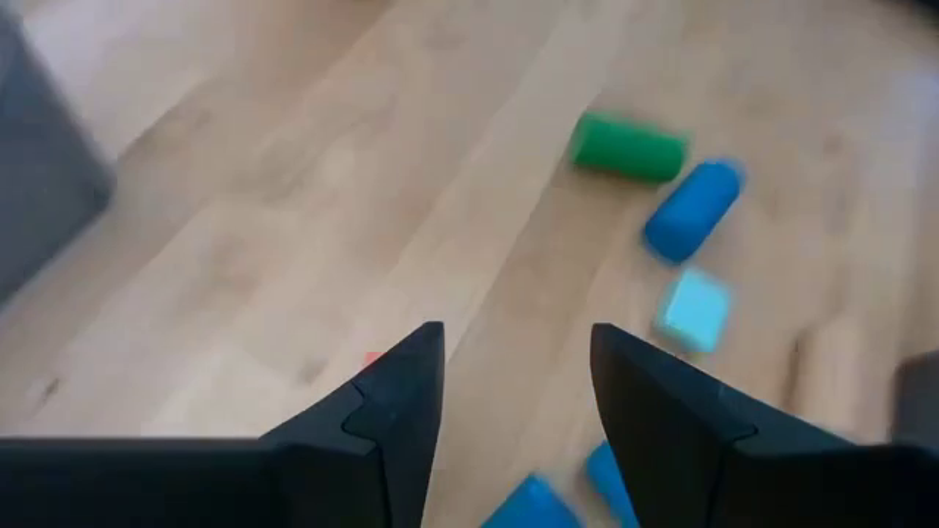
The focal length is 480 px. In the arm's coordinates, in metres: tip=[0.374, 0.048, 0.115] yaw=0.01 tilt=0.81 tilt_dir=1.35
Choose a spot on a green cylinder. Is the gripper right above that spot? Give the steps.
Green cylinder: pixel (628, 150)
Spot straight below the gripper: (434, 419)
Gap right in the image ≈ 0.098 m
Gap up in the image ≈ 0.143 m
Image right, in the arm's axes = (cos(yaw), sin(yaw)) = (cos(0.01), sin(0.01)) = (1.000, 0.010)
Image up, in the arm's axes = (-sin(yaw), cos(yaw)) = (-0.010, 1.000)
Move = gap right * image right + gap up * image up = 0.098 * (1.000, 0.010) + 0.143 * (-0.010, 1.000) = (0.097, 0.144) m
New position = tip + move = (0.374, 0.048) + (0.097, 0.144) = (0.471, 0.192) m
Distance to move = sqrt(0.097^2 + 0.144^2) = 0.174 m
Lined up (within 0.02 m)? 0.174 >= 0.02, so no
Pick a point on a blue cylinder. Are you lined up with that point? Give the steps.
Blue cylinder: pixel (693, 211)
Spot straight below the gripper: (434, 419)
Gap right in the image ≈ 0.129 m
Gap up in the image ≈ 0.106 m
Image right, in the arm's axes = (cos(yaw), sin(yaw)) = (cos(0.01), sin(0.01)) = (1.000, 0.010)
Image up, in the arm's axes = (-sin(yaw), cos(yaw)) = (-0.010, 1.000)
Move = gap right * image right + gap up * image up = 0.129 * (1.000, 0.010) + 0.106 * (-0.010, 1.000) = (0.128, 0.107) m
New position = tip + move = (0.374, 0.048) + (0.128, 0.107) = (0.502, 0.155) m
Distance to move = sqrt(0.128^2 + 0.107^2) = 0.167 m
Lined up (within 0.02 m)? 0.167 >= 0.02, so no
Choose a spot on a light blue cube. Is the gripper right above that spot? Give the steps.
Light blue cube: pixel (694, 310)
Spot straight below the gripper: (434, 419)
Gap right in the image ≈ 0.128 m
Gap up in the image ≈ 0.055 m
Image right, in the arm's axes = (cos(yaw), sin(yaw)) = (cos(0.01), sin(0.01)) = (1.000, 0.010)
Image up, in the arm's axes = (-sin(yaw), cos(yaw)) = (-0.010, 1.000)
Move = gap right * image right + gap up * image up = 0.128 * (1.000, 0.010) + 0.055 * (-0.010, 1.000) = (0.127, 0.056) m
New position = tip + move = (0.374, 0.048) + (0.127, 0.056) = (0.501, 0.104) m
Distance to move = sqrt(0.127^2 + 0.056^2) = 0.139 m
Lined up (within 0.02 m)? 0.139 >= 0.02, so no
